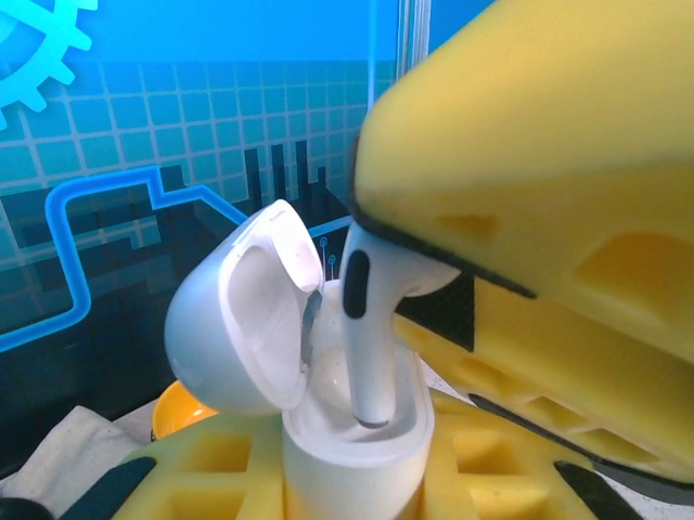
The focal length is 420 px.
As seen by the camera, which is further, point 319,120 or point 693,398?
point 319,120

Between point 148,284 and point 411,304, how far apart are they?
0.51 meters

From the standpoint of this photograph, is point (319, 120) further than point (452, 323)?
Yes

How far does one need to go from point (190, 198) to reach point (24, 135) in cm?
17.3

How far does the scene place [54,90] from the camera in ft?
1.27

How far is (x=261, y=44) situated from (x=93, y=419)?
0.48m

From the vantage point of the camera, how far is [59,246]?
0.43 m

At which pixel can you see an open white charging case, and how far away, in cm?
(358, 444), 5.8 cm

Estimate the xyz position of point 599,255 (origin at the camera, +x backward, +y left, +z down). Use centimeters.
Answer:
(-3.5, -2.1, 0.0)

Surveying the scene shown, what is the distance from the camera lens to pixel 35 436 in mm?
462

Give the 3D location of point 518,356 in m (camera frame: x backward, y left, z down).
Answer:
(-0.062, -0.025, 0.014)

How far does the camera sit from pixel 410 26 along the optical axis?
663 mm

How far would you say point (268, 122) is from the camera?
56.4cm

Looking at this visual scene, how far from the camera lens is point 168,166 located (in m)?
0.48

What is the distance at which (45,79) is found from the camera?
0.38 meters

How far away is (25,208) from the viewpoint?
0.40 meters

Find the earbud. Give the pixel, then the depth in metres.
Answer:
(368, 324), 0.048 metres

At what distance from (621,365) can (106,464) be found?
1.613 feet
